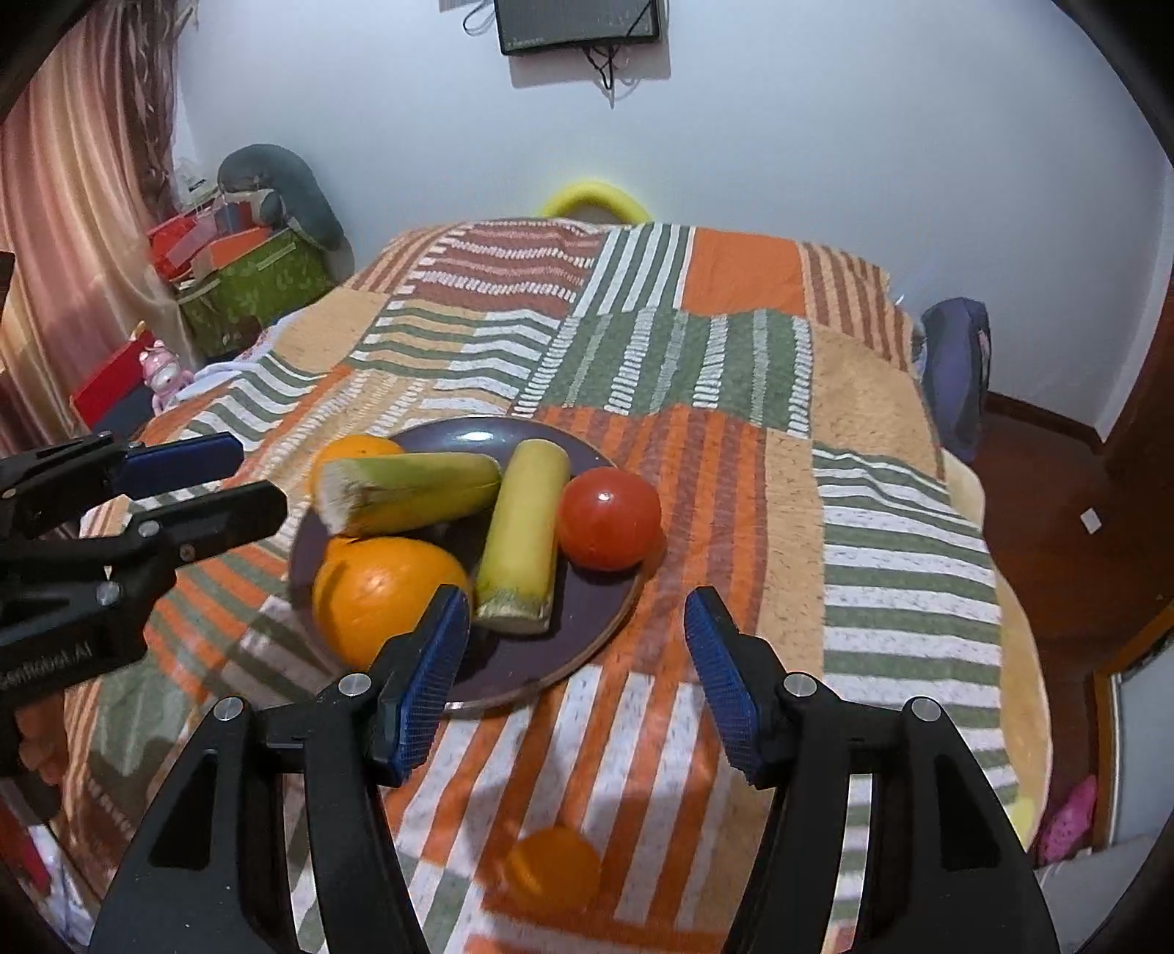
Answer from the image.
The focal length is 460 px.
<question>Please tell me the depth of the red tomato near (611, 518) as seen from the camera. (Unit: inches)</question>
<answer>about 7.7 in</answer>
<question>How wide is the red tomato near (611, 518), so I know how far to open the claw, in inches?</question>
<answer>about 1.9 in</answer>
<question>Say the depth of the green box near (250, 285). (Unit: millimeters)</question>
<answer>about 1068 mm</answer>
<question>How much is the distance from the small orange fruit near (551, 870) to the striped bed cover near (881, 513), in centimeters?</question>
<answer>about 24.3 cm</answer>
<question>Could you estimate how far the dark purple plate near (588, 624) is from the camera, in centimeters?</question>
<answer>about 19.4 cm</answer>
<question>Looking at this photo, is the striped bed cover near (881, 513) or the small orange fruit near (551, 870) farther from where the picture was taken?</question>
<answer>the striped bed cover</answer>
